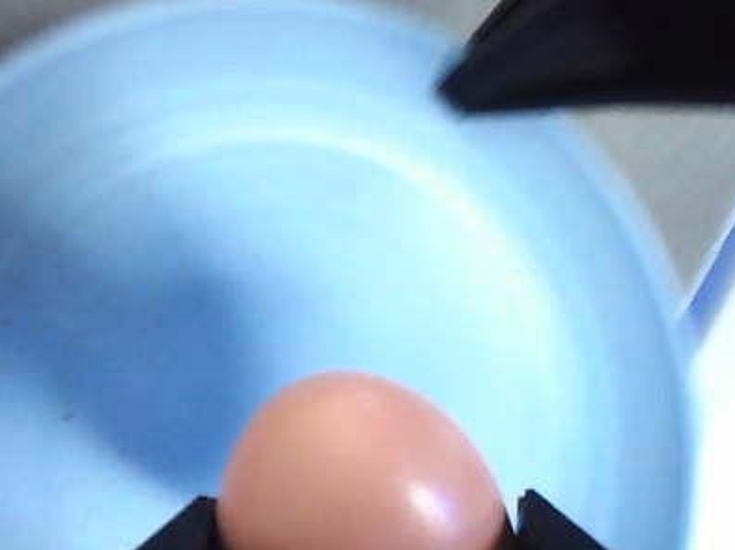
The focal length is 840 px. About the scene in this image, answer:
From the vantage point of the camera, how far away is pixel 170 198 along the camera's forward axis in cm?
21.2

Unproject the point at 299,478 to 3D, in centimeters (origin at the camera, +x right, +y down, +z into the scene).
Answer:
(-0.8, 2.5, 10.2)

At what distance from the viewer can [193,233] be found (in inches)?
8.48

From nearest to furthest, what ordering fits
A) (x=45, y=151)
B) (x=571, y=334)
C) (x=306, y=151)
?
(x=45, y=151) → (x=306, y=151) → (x=571, y=334)

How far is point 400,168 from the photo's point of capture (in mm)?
236

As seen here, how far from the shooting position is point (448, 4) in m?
0.30

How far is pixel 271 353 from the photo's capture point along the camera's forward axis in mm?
220

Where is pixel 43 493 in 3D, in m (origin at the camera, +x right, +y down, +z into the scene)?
(-0.074, 0.050, 0.194)

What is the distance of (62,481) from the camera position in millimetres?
197

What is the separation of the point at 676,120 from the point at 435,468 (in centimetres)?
25.0

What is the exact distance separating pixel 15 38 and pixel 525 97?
158 mm

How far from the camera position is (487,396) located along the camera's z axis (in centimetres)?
24.3

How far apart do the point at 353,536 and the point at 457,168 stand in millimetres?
162

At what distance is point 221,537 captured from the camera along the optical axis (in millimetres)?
111

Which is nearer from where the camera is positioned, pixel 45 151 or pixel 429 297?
pixel 45 151

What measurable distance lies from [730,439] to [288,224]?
0.18 meters

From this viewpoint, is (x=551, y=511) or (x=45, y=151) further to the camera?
(x=45, y=151)

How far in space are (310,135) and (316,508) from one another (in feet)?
0.46

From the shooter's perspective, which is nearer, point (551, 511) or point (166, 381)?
point (551, 511)

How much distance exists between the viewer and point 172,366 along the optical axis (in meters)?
0.21

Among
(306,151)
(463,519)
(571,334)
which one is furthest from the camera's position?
(571,334)

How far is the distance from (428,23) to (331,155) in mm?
94

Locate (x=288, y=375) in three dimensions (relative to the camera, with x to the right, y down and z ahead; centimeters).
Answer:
(-2.1, 2.6, 22.1)
